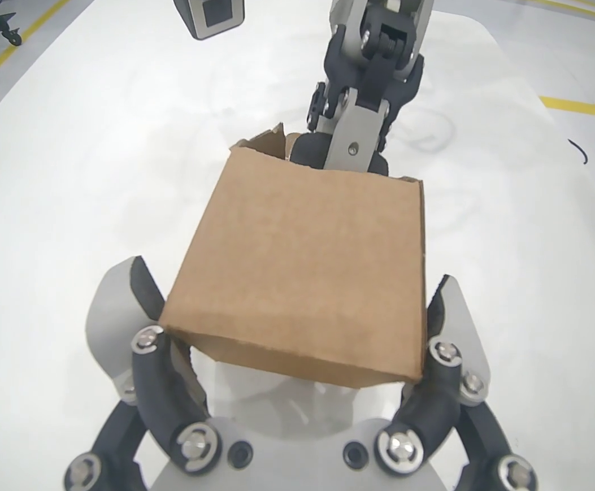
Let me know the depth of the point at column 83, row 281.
It's 16.4 cm away.

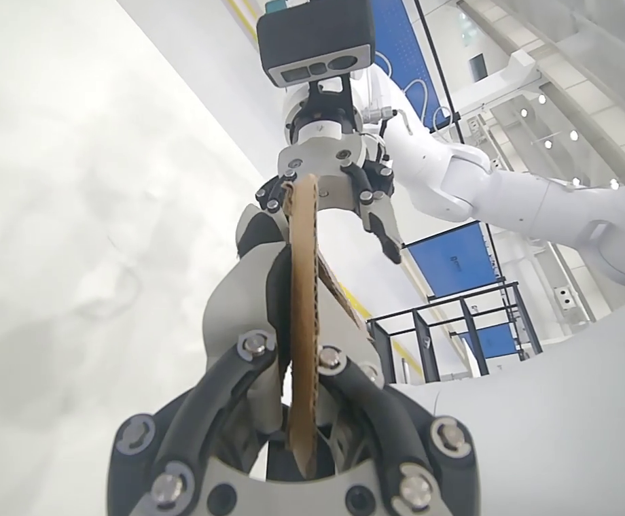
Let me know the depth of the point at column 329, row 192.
It's 25.7 cm away.

